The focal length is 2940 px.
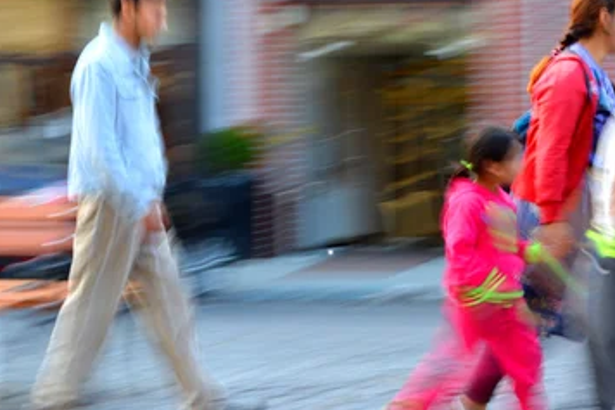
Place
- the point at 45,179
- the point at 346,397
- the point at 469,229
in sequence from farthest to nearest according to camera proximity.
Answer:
the point at 45,179
the point at 346,397
the point at 469,229

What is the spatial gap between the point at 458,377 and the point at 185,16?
53.7ft

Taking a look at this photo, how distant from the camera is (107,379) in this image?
13.9 metres

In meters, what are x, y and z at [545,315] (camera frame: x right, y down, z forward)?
(0.85, 0.39, 10.51)

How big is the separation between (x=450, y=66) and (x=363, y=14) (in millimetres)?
993

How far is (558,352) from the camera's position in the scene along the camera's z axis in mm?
15381

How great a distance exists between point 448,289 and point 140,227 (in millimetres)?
1214

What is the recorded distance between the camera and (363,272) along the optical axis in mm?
24447

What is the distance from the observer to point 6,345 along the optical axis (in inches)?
533

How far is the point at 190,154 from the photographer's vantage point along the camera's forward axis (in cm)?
2471

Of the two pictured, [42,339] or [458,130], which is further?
[458,130]

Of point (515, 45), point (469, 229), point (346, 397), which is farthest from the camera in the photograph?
point (515, 45)

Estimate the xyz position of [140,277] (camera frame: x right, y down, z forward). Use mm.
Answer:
(-633, 275, 11148)

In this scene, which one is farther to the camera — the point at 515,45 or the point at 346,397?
the point at 515,45

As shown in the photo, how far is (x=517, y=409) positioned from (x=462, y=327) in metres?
1.26

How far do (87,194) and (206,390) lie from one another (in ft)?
2.87

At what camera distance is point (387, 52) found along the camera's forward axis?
27.2 meters

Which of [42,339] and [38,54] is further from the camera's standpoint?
[38,54]

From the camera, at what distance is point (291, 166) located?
1064 inches

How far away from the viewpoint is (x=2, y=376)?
566 inches

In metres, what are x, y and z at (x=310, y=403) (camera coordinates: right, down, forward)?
(0.01, 0.86, 12.66)

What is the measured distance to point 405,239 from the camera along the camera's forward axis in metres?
27.8

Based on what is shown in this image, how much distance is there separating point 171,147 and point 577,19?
16.6 metres
